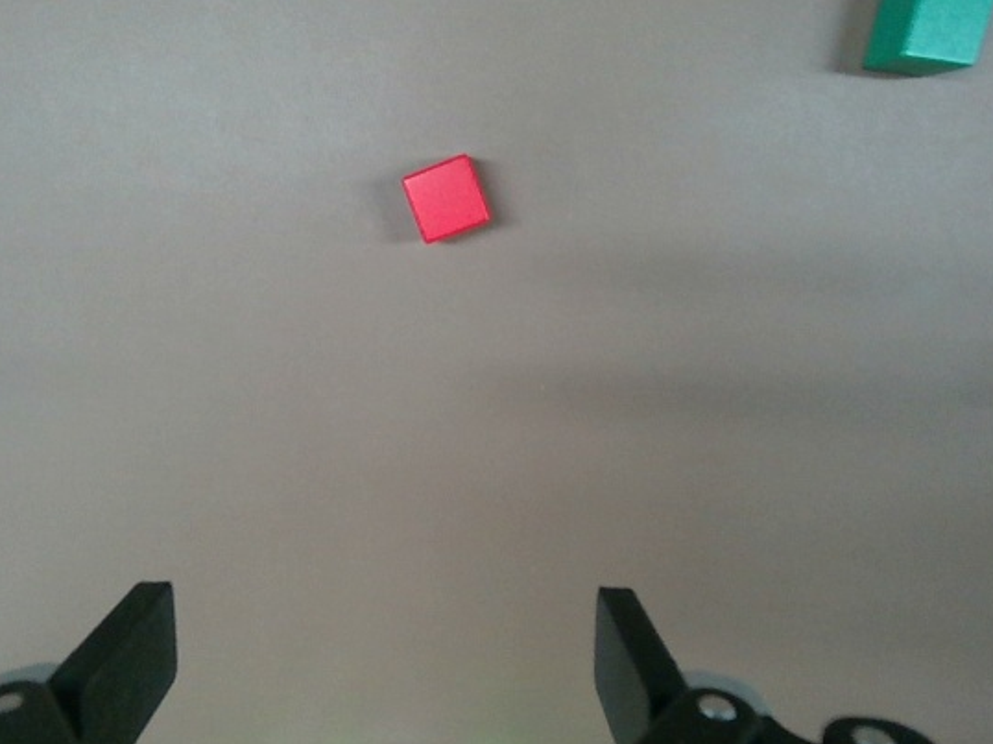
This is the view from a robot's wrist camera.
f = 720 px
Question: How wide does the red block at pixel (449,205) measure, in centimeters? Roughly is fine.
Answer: 5 cm.

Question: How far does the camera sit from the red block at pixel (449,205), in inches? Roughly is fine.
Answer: 20 in.

